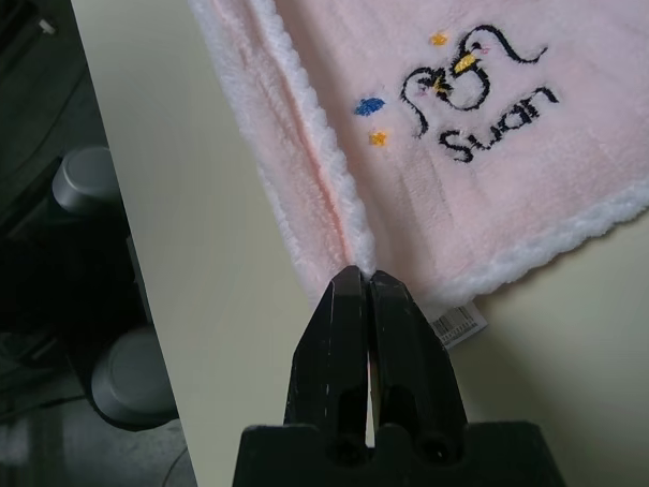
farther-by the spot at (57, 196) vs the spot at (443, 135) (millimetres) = 326
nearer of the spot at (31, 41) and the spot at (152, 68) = spot at (152, 68)
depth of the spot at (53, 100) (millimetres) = 1638
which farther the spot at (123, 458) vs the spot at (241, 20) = spot at (123, 458)
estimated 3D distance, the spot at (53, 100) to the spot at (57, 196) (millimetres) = 1478
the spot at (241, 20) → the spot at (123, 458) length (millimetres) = 1363
